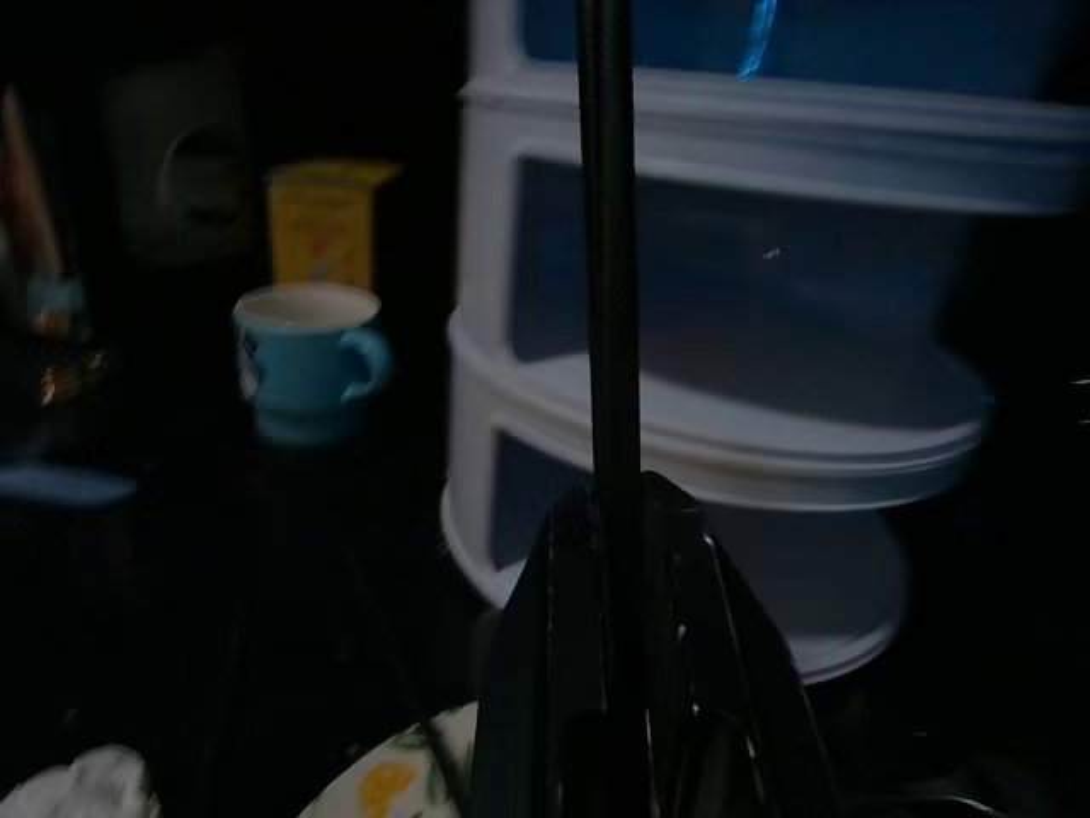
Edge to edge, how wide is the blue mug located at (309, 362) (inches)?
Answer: 3.5 inches.
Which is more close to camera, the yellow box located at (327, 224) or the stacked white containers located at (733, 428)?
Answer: The stacked white containers.
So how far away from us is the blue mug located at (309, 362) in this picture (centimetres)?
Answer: 40.2 centimetres.
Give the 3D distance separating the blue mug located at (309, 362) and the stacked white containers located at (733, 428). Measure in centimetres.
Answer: 25.6 centimetres.
